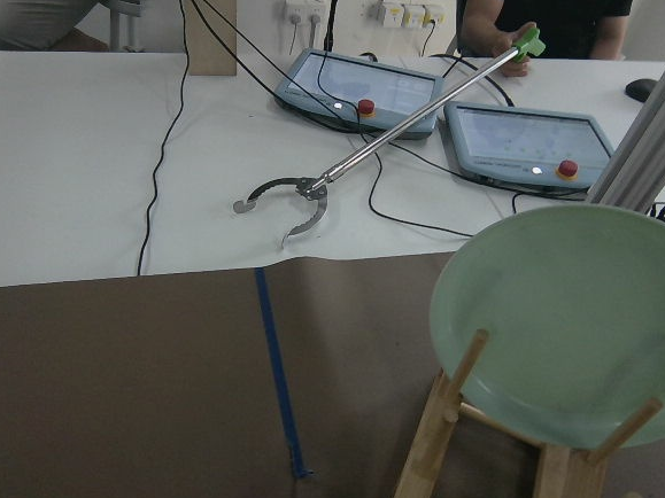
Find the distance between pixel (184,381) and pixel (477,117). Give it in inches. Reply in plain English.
About 29.7 inches apart.
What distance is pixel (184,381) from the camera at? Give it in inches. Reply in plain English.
Roughly 18.3 inches.
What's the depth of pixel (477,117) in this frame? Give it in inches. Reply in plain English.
The depth is 39.1 inches.
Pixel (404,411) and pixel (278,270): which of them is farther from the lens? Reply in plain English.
Pixel (278,270) is deeper.
